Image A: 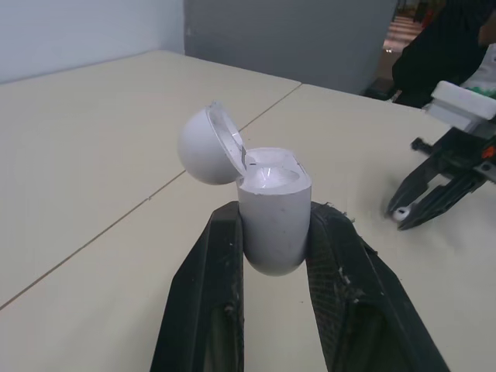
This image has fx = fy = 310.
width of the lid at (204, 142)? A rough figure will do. 0.02 m
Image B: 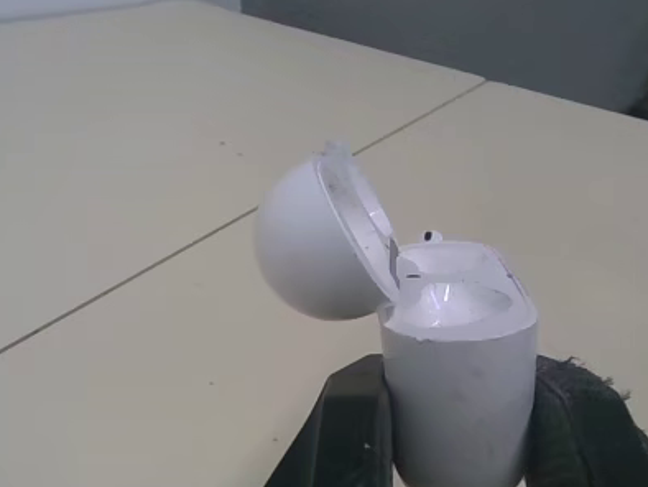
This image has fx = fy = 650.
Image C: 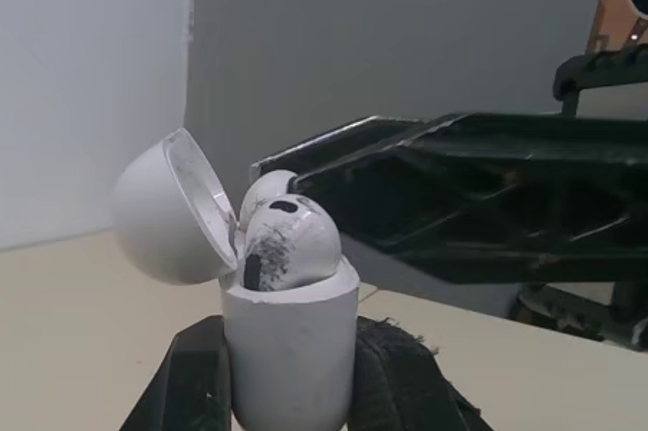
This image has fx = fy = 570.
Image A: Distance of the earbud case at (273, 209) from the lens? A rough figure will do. 0.08 m
